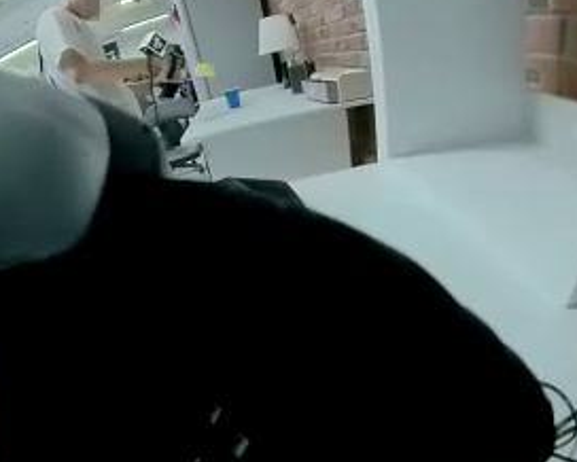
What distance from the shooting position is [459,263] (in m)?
0.23

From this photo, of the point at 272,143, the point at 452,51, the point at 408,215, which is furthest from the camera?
the point at 272,143

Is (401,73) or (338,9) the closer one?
(401,73)

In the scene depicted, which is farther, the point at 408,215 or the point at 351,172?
the point at 351,172

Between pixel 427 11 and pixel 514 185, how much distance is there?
0.21 meters

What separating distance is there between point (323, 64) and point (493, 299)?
1.45 m

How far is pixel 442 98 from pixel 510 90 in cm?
11.1

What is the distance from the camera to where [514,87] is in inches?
14.96

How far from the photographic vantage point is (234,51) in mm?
2017

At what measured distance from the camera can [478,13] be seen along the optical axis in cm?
32.7

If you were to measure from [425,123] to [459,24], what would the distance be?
0.415 feet

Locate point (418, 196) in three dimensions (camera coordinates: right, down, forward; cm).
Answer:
(13.4, -3.7, 32.5)

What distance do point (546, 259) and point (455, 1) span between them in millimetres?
301

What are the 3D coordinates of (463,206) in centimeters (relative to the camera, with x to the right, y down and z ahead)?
(16.8, -2.6, 29.4)

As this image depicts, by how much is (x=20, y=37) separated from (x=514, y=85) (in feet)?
11.49

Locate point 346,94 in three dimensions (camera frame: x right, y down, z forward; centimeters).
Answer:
(17.9, -41.2, 94.3)

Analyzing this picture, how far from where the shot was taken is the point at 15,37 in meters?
2.06

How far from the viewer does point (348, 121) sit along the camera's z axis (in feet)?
3.23

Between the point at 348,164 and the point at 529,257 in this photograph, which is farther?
the point at 348,164

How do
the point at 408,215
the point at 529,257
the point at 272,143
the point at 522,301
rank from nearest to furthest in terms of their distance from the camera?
the point at 522,301 < the point at 529,257 < the point at 408,215 < the point at 272,143

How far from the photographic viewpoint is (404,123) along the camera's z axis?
382 millimetres

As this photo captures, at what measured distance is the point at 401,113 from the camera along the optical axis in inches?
14.76

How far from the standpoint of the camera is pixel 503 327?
0.574ft
